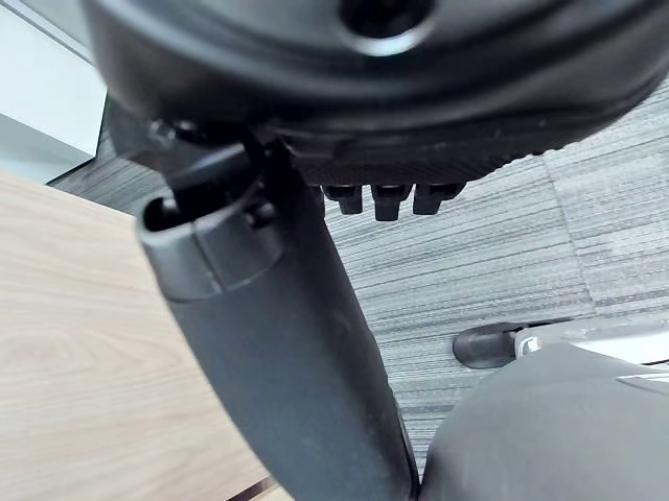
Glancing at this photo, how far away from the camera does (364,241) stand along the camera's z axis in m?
0.691

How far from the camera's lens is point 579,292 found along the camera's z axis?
509 millimetres

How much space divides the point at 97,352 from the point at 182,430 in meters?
0.172

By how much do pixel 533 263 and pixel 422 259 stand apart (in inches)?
7.39

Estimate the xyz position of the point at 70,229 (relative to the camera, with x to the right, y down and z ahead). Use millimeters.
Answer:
(-333, -34, 379)

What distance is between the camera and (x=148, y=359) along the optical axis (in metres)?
0.435

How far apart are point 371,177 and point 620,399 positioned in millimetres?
142

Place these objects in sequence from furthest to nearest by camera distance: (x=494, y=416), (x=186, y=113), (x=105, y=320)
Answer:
(x=105, y=320) → (x=494, y=416) → (x=186, y=113)

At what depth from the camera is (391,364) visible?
24.06 inches

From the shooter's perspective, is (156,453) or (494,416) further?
(156,453)

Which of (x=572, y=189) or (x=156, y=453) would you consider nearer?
(x=156, y=453)

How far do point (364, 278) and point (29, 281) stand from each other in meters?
0.512

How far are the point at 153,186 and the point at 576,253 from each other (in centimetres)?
113.4

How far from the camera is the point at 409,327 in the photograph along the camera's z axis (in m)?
0.612

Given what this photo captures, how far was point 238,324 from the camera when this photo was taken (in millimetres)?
52

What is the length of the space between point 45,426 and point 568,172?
2.644 feet

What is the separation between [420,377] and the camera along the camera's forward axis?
1.916 feet

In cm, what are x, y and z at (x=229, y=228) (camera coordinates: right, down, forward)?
(-1.7, -0.4, 4.7)

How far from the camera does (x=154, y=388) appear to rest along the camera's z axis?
1.424ft

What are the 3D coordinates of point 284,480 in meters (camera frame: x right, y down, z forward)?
(-0.012, 0.046, 0.065)

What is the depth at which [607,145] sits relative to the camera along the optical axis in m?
0.533

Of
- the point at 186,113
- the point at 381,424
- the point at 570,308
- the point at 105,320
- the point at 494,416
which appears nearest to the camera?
the point at 186,113
